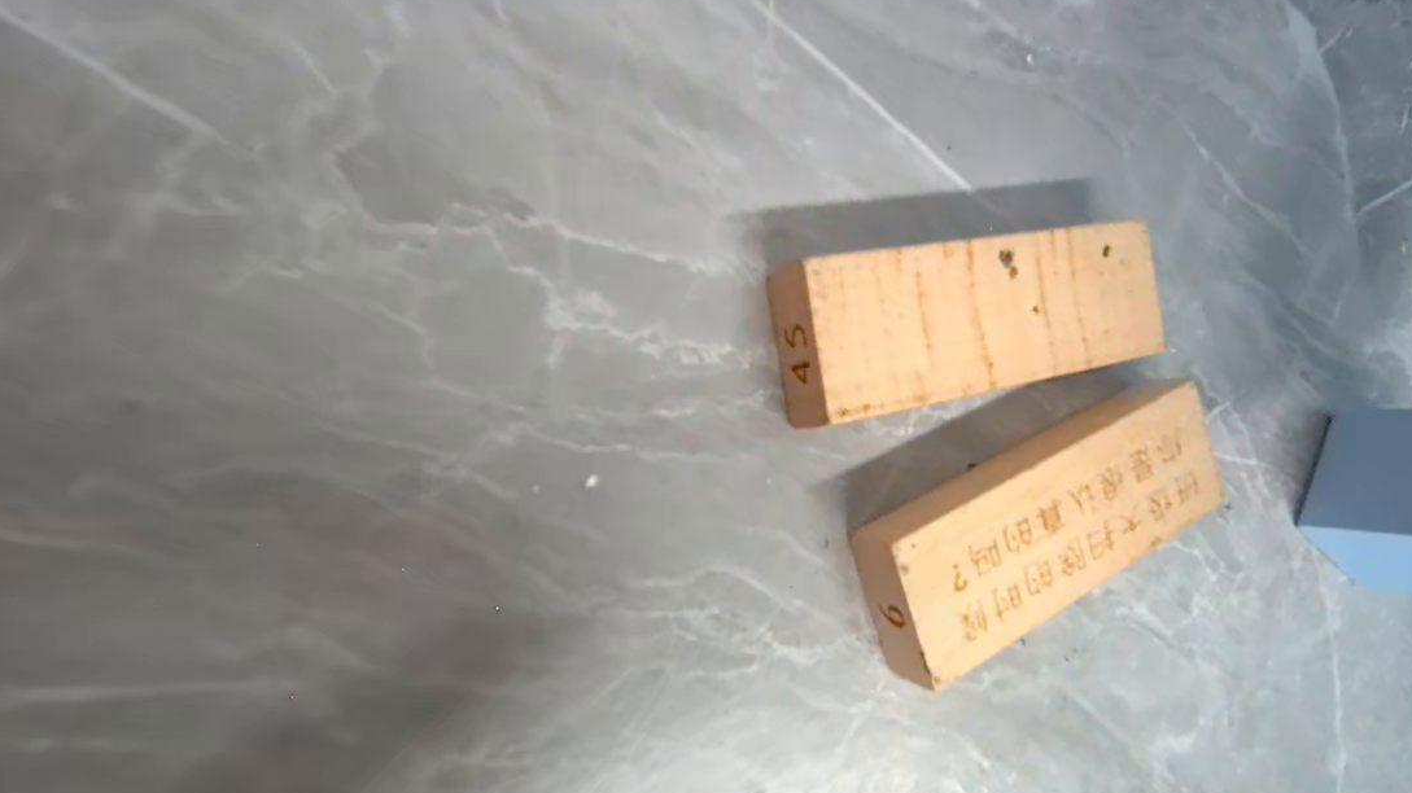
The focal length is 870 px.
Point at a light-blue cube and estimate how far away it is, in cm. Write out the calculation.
Position in the image: (1372, 513)
Edge pixels: (1399, 409), (1402, 593)
Size in pixels = √((1402 - 1399)² + (593 - 409)²) = 184 px
Actual size ≈ 3.9 cm
Depth = focal length · actual size / size in pixels = 870 · 3.9 / 184 = 18.4 cm
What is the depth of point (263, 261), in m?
0.114
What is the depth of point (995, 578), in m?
0.147
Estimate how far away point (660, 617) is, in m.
0.135
